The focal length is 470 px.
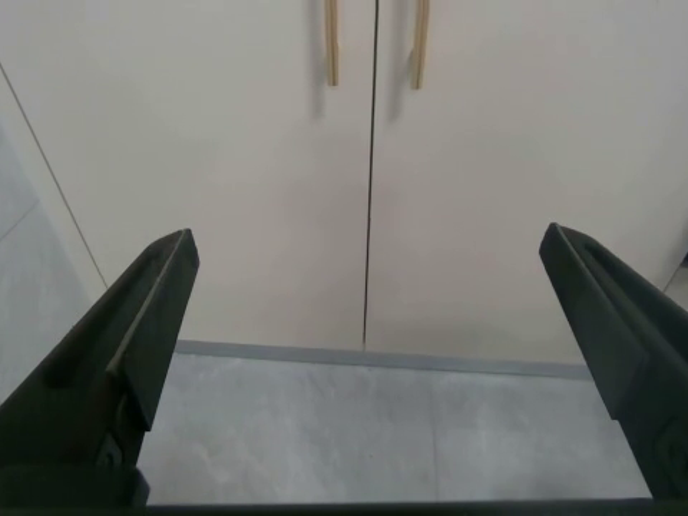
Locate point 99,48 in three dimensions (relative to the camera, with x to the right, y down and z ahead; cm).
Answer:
(-22.7, -19.5, 42.8)

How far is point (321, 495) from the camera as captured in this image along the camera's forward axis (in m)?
0.66

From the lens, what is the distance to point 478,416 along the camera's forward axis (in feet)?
2.45

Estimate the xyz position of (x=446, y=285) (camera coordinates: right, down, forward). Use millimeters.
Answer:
(132, 36, 607)

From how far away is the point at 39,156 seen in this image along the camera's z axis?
51.5 centimetres

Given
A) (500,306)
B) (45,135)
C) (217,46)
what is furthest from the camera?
(500,306)

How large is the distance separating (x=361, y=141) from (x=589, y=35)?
8.51 inches

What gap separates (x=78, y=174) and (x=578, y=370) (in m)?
0.79

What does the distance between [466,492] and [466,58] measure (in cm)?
57.6

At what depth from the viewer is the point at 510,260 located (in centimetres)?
57.0

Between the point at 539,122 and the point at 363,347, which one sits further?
the point at 363,347

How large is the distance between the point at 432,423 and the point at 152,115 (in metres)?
0.59

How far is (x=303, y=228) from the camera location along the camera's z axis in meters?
0.56

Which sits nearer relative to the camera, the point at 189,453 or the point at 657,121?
the point at 657,121

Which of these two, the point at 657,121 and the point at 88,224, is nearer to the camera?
the point at 657,121

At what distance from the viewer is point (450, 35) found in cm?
40.0

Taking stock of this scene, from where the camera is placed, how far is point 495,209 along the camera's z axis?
0.52 metres

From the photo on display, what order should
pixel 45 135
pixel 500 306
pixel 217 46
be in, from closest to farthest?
pixel 217 46, pixel 45 135, pixel 500 306

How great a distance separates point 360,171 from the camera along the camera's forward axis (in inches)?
19.56

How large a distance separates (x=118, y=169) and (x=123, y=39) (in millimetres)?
149

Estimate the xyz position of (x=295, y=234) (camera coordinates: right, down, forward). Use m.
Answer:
(-0.058, -0.029, 0.561)

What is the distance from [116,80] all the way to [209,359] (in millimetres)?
515

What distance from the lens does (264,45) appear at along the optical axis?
415mm
